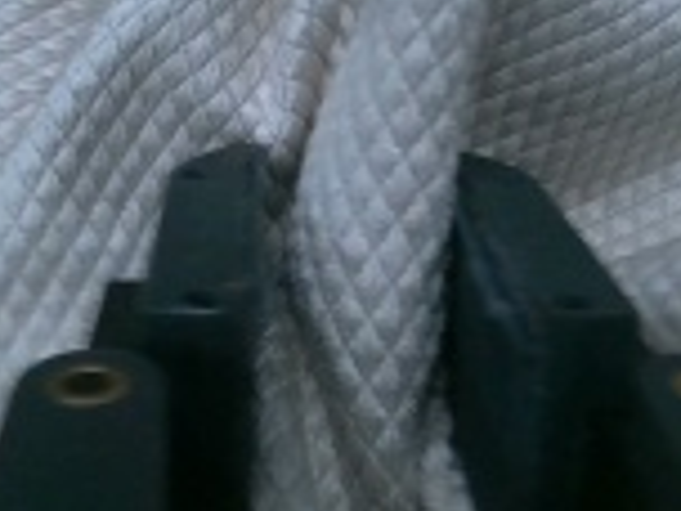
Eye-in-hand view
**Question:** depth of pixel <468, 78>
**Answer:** approx. 8.9 centimetres

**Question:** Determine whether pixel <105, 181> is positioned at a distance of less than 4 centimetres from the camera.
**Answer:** no

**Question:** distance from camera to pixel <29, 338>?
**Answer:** approx. 9.3 centimetres

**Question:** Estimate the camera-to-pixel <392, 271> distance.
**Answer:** approx. 8.6 centimetres

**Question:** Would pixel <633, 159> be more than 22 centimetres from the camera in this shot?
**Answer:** no

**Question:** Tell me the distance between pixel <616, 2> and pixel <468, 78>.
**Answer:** approx. 1.7 centimetres

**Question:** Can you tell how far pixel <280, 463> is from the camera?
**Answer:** approx. 8.9 centimetres

